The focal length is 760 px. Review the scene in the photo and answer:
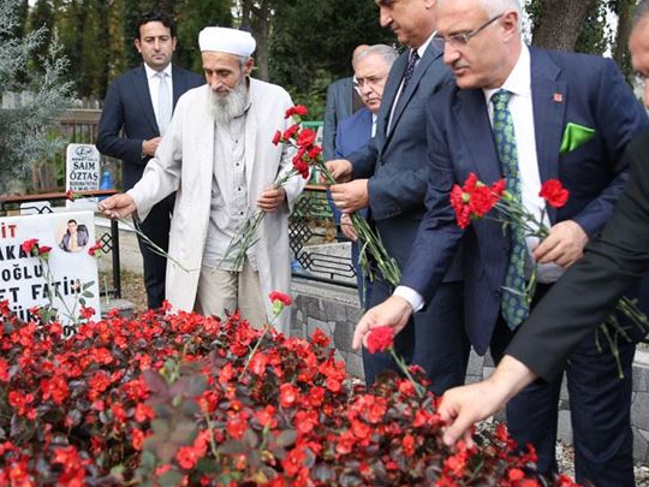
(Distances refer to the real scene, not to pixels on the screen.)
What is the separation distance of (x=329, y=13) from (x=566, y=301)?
59.8 ft

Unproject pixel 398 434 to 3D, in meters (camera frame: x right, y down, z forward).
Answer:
(0.18, 0.46, 1.82)

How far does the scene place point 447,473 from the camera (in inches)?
65.0

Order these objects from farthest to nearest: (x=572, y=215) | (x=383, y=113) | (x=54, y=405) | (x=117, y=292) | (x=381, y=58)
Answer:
(x=117, y=292) → (x=381, y=58) → (x=383, y=113) → (x=572, y=215) → (x=54, y=405)

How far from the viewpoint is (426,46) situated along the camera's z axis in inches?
119

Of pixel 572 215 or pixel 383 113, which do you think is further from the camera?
pixel 383 113

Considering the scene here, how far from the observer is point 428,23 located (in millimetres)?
2988

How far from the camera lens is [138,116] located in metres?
5.14

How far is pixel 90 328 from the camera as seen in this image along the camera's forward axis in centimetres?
274

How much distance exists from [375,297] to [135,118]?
103 inches

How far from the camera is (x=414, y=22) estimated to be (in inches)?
117

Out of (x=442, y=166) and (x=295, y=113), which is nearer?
(x=442, y=166)

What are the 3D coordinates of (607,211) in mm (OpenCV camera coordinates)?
(875, -100, 2325)

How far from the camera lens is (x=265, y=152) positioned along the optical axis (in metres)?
3.85

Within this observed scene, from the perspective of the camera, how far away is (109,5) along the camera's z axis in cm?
3126

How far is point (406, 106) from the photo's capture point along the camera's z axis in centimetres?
304

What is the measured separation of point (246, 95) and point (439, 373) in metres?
1.73

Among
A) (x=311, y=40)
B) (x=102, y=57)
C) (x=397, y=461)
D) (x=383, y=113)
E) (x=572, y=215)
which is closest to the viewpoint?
(x=397, y=461)

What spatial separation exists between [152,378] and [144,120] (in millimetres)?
3812

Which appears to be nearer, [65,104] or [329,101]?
[65,104]

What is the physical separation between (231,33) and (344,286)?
207 centimetres

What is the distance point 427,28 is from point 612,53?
19838mm

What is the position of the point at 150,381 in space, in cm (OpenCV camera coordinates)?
(-36, 29, 159)
